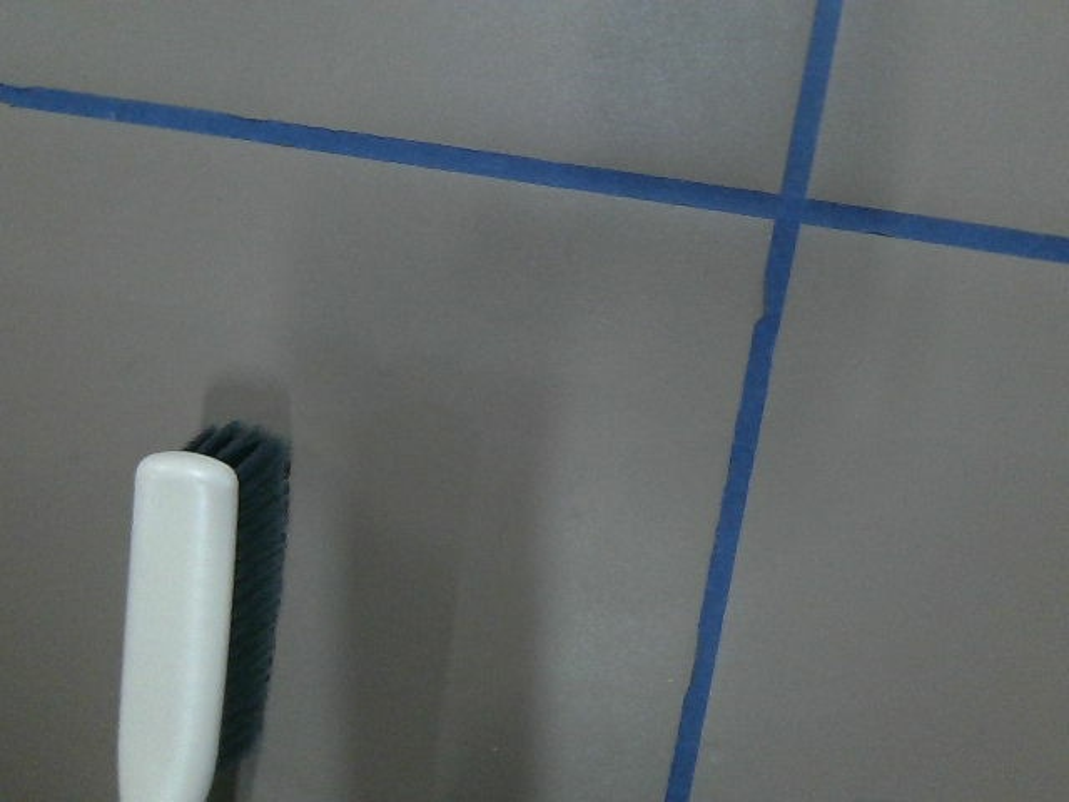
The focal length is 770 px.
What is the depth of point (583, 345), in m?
0.321
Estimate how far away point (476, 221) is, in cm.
32.0
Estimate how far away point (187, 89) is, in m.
0.328
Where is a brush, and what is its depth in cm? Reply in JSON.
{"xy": [209, 500], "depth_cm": 29.0}
